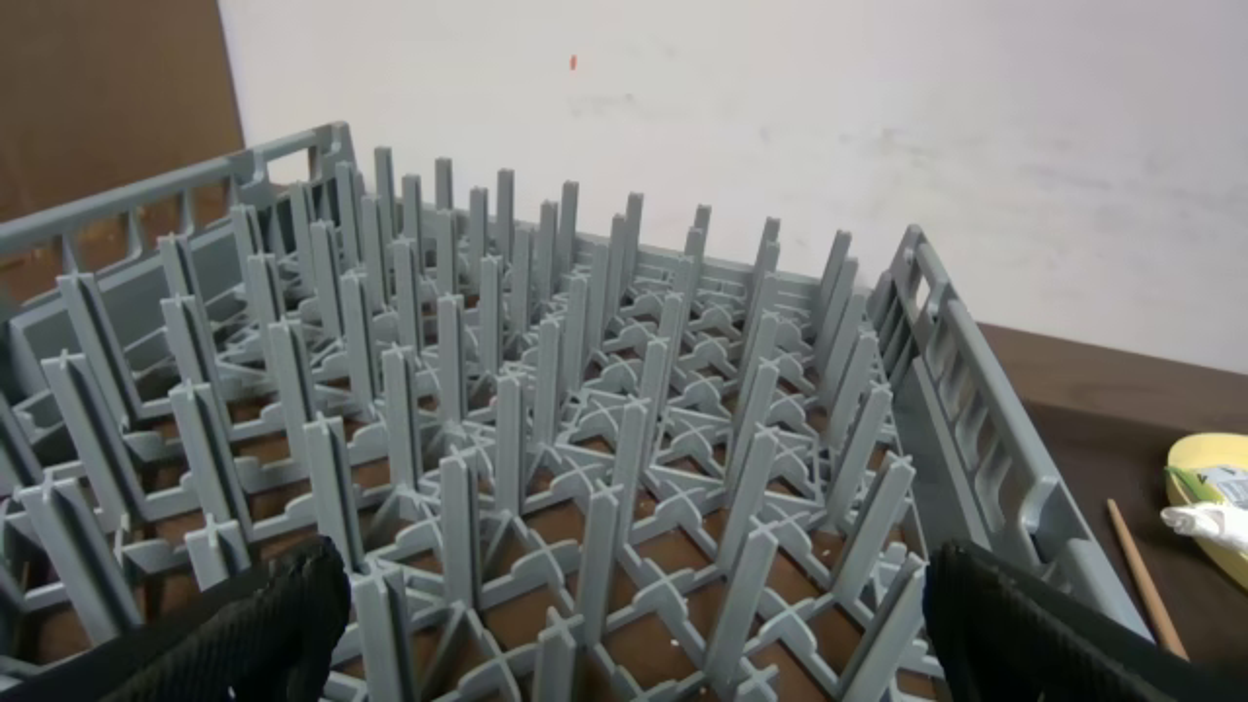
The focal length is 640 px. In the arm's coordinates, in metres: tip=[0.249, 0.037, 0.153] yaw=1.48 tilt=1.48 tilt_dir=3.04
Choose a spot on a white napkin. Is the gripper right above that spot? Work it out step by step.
White napkin: pixel (1211, 519)
Going straight down, the gripper lands: below the picture
Offset right in the picture ≈ 0.320 m
Offset up in the picture ≈ 0.168 m
Picture right, in the arm's axes = (cos(yaw), sin(yaw)) = (cos(1.48), sin(1.48)) = (0.091, 0.996)
Picture up, in the arm's axes = (-sin(yaw), cos(yaw)) = (-0.996, 0.091)
Move = offset right × picture right + offset up × picture up = 0.320 × (0.091, 0.996) + 0.168 × (-0.996, 0.091) = (-0.138, 0.334) m
New position = tip + move = (0.249, 0.037) + (-0.138, 0.334) = (0.111, 0.371) m
Distance to move = √((-0.138)² + 0.334²) = 0.361 m
Lined up (within 0.02 m)? 0.361 ≥ 0.02, so no
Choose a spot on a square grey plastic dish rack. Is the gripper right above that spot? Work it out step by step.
Square grey plastic dish rack: pixel (560, 398)
Going straight down, the gripper lands: below the picture
Offset right in the picture ≈ -0.019 m
Offset up in the picture ≈ 0.224 m
Picture right, in the arm's axes = (cos(yaw), sin(yaw)) = (cos(1.48), sin(1.48)) = (0.091, 0.996)
Picture up, in the arm's axes = (-sin(yaw), cos(yaw)) = (-0.996, 0.091)
Move = offset right × picture right + offset up × picture up = -0.019 × (0.091, 0.996) + 0.224 × (-0.996, 0.091) = (-0.225, 0.001) m
New position = tip + move = (0.249, 0.037) + (-0.225, 0.001) = (0.024, 0.038) m
Distance to move = √((-0.225)² + 0.001²) = 0.225 m
Lined up (within 0.02 m)? 0.225 ≥ 0.02, so no
